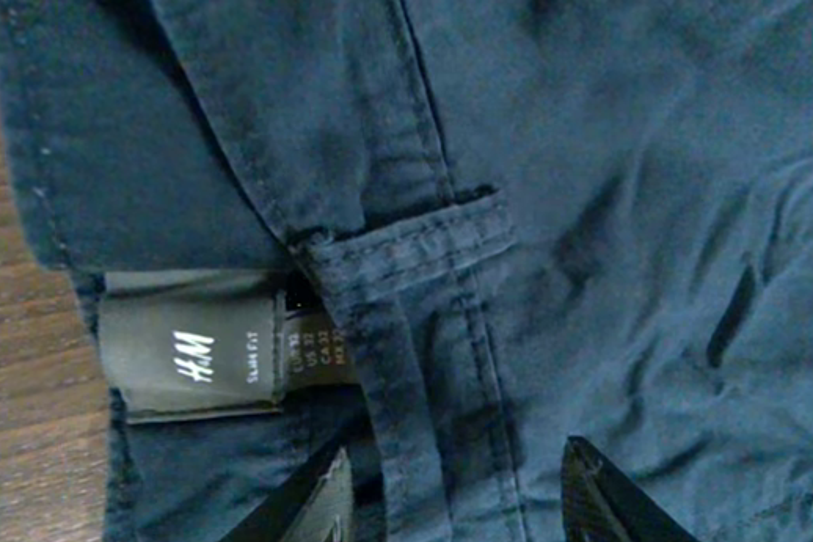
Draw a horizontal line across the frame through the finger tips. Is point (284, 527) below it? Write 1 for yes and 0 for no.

1

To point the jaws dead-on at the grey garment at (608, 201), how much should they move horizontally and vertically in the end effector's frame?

right 3.7 cm, then up 3.5 cm

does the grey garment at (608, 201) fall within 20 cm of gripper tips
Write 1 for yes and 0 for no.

1

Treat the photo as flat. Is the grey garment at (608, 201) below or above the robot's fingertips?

above

